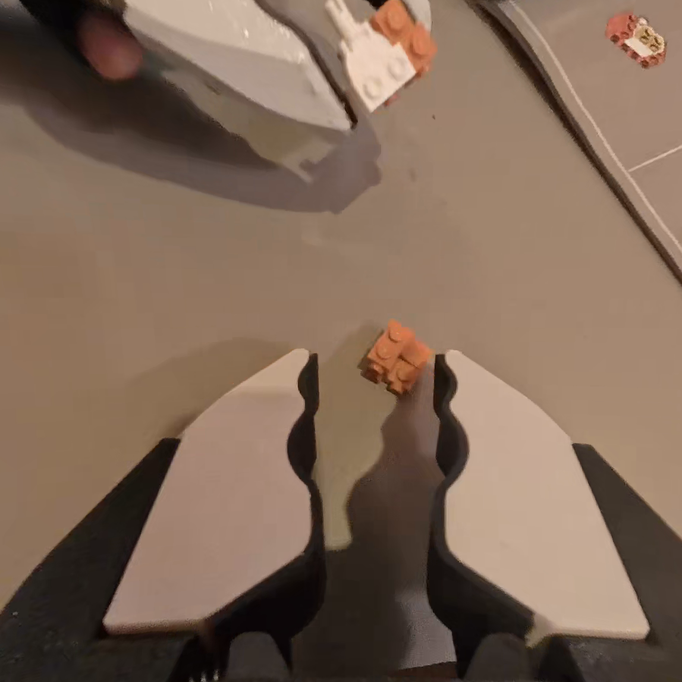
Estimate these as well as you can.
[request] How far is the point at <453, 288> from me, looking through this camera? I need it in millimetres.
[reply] approx. 168 millimetres
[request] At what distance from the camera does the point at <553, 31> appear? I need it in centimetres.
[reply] approx. 20 centimetres
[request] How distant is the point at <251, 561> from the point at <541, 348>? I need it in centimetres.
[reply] approx. 13 centimetres
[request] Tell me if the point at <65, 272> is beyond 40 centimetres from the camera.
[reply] no
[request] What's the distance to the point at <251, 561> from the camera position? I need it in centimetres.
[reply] approx. 7 centimetres
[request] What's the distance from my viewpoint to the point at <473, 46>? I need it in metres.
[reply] approx. 0.21 metres
